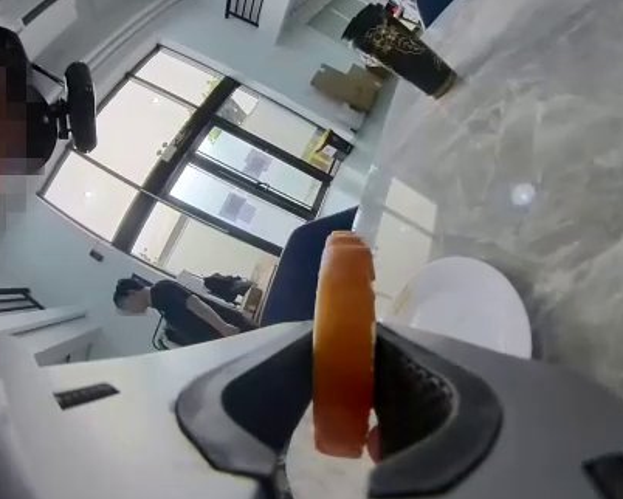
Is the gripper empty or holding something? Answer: It is holding an orange object between its jaws.
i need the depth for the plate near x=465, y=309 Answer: 0.16 meters
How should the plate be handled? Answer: Hold it gently by the rim and keep it level so it doesn't slip or chip.
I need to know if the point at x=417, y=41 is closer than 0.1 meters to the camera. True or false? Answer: false
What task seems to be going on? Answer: The gripper is holding an orange object near a white plate, perhaps to pick it up or put it down.
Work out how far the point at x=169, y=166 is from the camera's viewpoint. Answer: 3.24 meters
